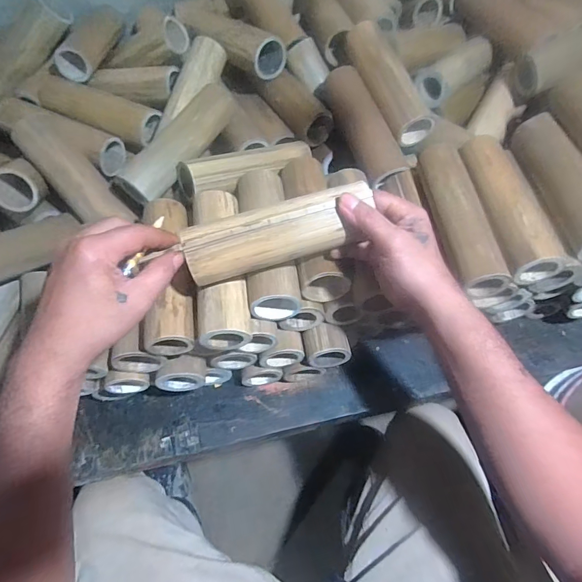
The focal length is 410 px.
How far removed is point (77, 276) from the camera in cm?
28.3

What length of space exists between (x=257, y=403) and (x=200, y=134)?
35.7 cm

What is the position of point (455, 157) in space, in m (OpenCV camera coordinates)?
(0.183, -0.148, 0.450)

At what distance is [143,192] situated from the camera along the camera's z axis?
0.492 m

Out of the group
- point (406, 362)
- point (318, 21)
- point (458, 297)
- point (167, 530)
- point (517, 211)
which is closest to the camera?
point (458, 297)

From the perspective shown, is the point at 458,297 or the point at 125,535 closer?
the point at 458,297

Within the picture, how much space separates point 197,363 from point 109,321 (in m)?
0.185

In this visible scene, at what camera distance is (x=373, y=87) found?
0.536 m

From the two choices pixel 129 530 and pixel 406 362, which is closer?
pixel 129 530

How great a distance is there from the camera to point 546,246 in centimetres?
40.0

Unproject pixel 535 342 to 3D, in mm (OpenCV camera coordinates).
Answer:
(353, 74, 587)

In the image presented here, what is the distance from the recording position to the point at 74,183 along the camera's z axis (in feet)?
1.692

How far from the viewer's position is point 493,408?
0.335 metres

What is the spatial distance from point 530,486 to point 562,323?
364 mm

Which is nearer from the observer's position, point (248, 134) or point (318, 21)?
point (248, 134)

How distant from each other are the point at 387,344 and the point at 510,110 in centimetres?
36.1

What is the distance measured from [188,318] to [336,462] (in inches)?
28.08

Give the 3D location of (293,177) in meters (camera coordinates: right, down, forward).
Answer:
(0.003, -0.138, 0.492)

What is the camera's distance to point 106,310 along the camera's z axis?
11.58 inches

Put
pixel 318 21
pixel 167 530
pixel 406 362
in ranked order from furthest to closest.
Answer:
1. pixel 318 21
2. pixel 406 362
3. pixel 167 530

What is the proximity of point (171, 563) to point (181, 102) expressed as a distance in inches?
22.69

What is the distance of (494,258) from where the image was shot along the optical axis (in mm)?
392

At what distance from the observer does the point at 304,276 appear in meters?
0.426
